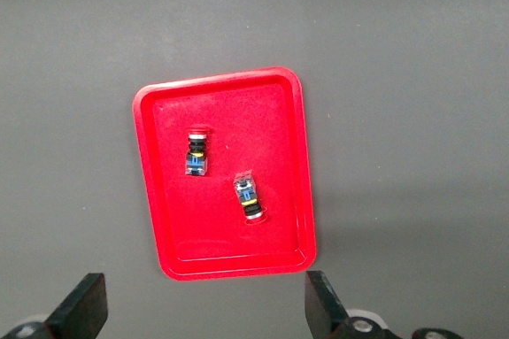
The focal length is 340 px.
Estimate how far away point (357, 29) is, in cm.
52.0
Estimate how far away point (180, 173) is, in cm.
58.3
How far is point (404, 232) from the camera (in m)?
0.57
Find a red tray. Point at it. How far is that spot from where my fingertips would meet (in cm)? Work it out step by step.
Where the fingertips would meet: pixel (206, 294), depth: about 16.4 cm
Red tray: pixel (252, 110), depth: about 55.3 cm
Ahead = object depth - fingertip depth = 55.3 - 16.4 = 38.9 cm
Right of the fingertips: about 4.9 cm
Down from the fingertips: about -15.0 cm
Total distance = sqrt(ahead^2 + right^2 + down^2) = sqrt(38.9^2 + 4.9^2 + (-15.0)^2) = 42.0 cm
